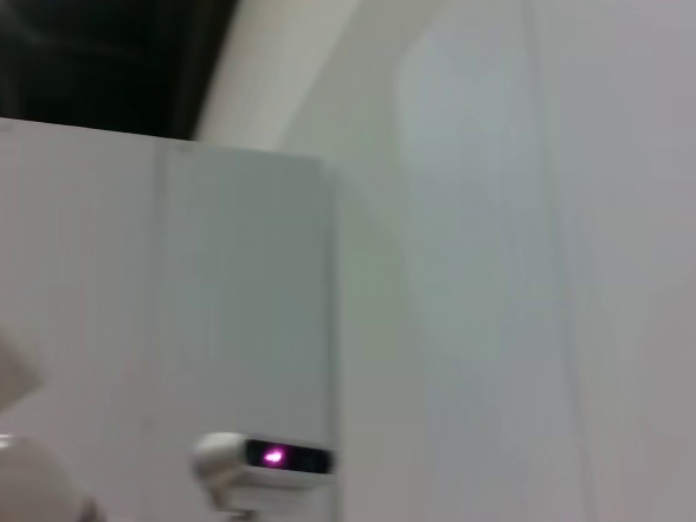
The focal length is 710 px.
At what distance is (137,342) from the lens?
4.306ft

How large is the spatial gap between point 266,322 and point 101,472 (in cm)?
38.6

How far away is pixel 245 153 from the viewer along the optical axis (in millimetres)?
1421

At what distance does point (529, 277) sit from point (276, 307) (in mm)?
682

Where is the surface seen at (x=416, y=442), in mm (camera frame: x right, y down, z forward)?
(96, 256, 1010)

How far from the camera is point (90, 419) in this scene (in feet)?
4.18

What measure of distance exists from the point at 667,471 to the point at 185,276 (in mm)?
959

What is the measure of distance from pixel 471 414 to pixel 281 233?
64.2 cm

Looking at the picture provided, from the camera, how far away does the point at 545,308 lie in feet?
2.45

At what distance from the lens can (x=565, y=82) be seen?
2.407 feet

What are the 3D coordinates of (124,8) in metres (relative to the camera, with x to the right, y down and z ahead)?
(-0.854, -0.966, 2.791)

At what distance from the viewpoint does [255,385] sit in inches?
52.34

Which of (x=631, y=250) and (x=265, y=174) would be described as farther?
(x=265, y=174)

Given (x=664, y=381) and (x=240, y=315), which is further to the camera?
(x=240, y=315)

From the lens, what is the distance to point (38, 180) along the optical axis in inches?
52.75

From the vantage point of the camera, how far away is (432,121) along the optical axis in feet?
3.29

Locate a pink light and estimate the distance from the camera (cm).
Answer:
[274, 457], 45.0 cm
